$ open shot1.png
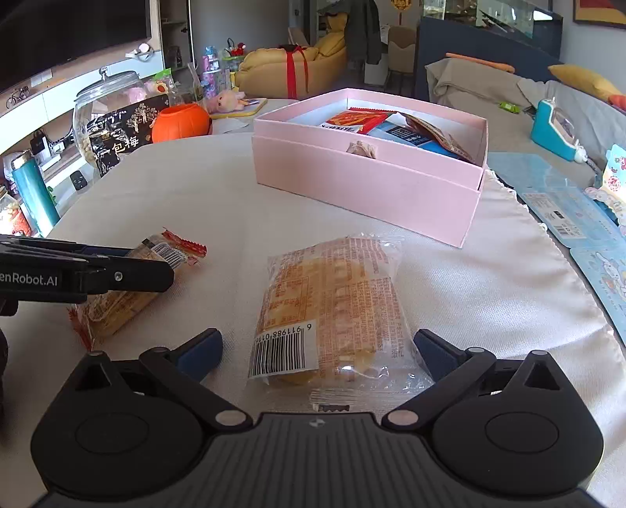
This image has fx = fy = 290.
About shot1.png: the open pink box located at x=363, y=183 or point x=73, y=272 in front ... point x=73, y=272
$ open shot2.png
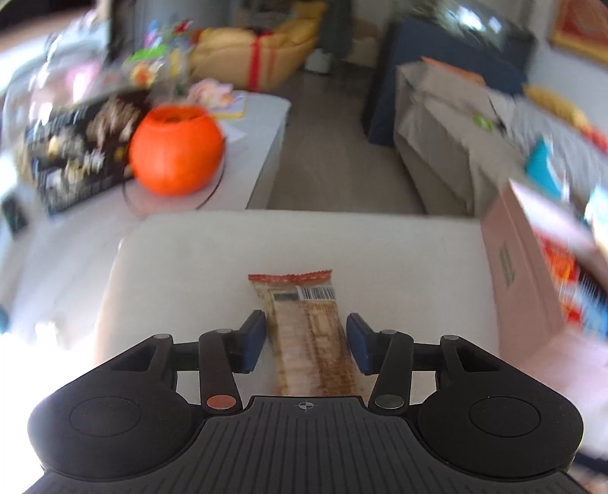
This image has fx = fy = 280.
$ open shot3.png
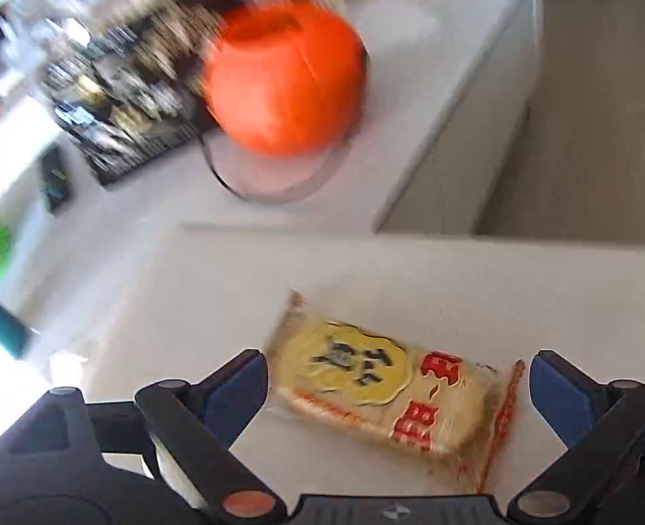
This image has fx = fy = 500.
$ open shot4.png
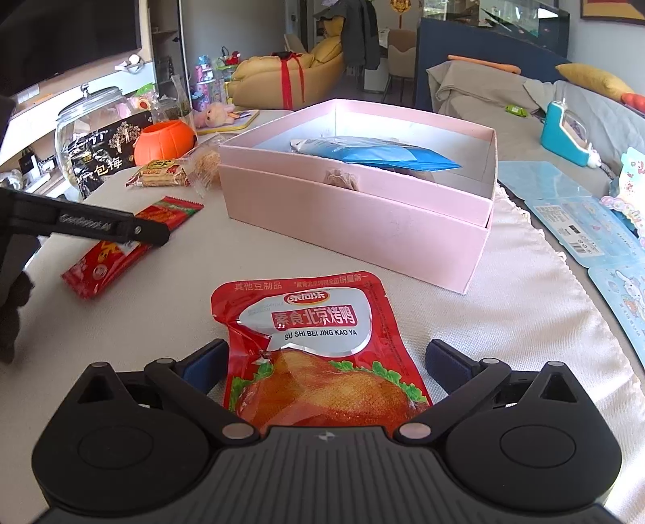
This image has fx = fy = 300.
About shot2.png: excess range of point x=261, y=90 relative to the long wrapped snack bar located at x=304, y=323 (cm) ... 129.5
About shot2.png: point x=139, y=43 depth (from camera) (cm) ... 177.7
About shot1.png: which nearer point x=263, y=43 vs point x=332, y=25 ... point x=332, y=25
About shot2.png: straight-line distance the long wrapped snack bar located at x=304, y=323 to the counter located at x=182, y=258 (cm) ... 10.6
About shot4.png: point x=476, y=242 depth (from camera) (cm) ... 15.0
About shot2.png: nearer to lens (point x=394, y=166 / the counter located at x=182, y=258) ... counter located at x=182, y=258
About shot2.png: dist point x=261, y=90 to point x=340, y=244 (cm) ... 154.7
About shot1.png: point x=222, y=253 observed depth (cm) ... 20.1
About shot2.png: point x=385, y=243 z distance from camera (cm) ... 24.0
